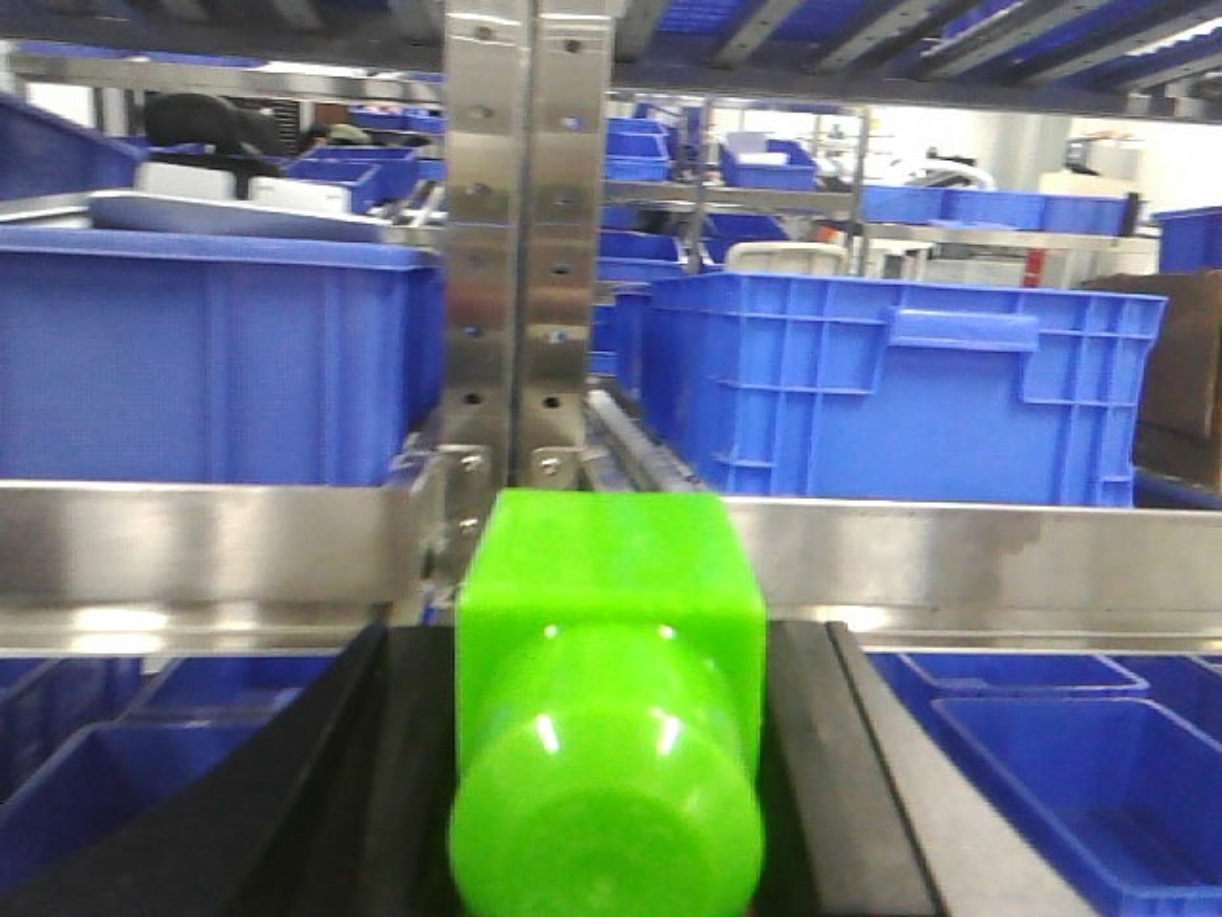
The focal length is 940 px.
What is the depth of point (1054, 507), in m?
0.650
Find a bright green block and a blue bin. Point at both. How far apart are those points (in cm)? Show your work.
Bright green block: at (613, 606), depth: about 8.7 cm
Blue bin: at (172, 358), depth: about 56.1 cm
Offset in the image plane: about 25.5 cm
Depth offset = 56.1 - 8.7 = 47.4 cm
Total distance = sqrt(offset in the image plane^2 + depth offset^2) = sqrt(25.5^2 + 47.4^2) = 53.8 cm
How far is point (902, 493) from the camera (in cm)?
68.0
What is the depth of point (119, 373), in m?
0.559
